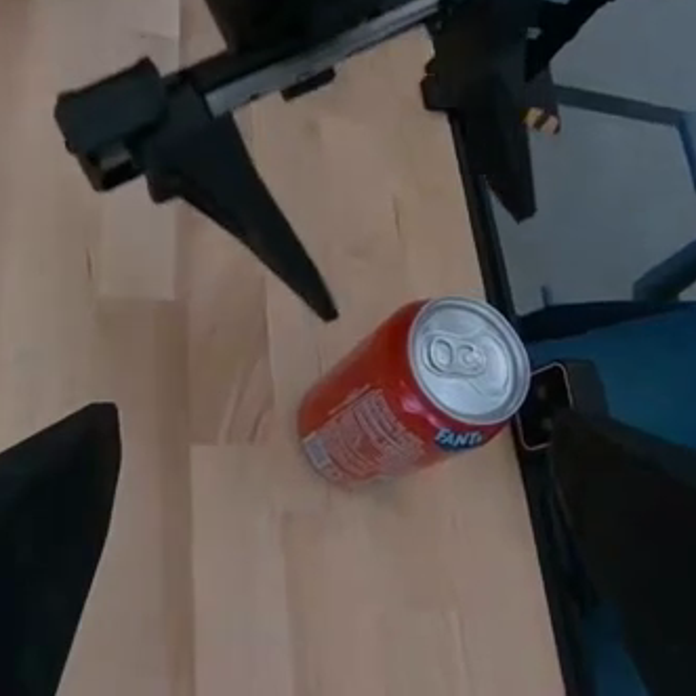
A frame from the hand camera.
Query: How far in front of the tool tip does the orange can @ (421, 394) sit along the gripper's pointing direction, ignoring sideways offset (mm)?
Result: 140 millimeters
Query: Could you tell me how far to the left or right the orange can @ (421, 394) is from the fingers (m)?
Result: 0.040 meters right
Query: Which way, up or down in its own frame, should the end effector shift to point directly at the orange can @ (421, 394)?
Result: down
